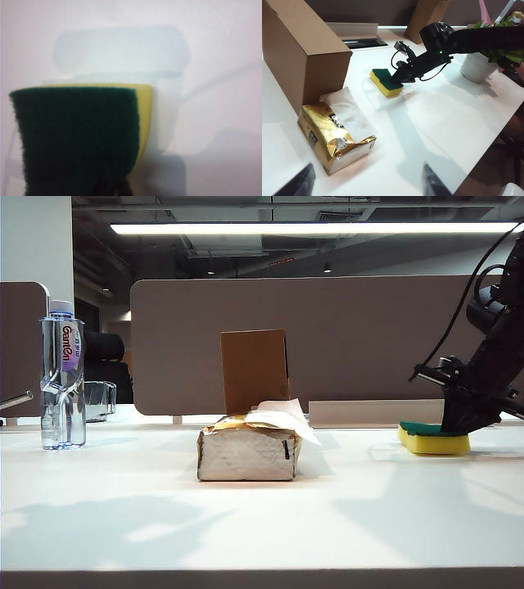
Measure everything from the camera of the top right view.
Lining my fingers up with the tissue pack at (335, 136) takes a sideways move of 3.4 in left.
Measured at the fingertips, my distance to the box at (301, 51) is 12.2 in.
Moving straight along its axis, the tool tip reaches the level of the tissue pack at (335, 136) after 8.5 in.
